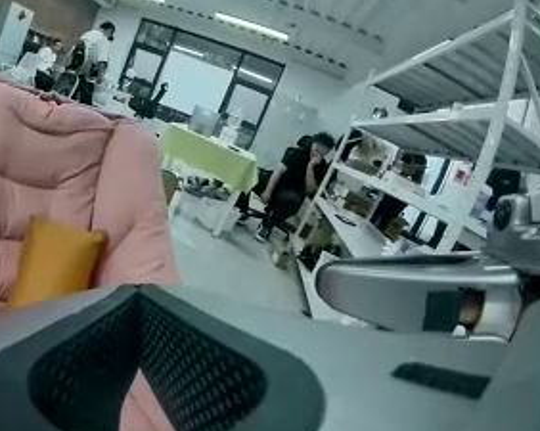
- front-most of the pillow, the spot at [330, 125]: the pillow
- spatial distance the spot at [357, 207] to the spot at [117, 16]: 5.32 metres
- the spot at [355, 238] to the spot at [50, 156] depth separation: 1.57 metres
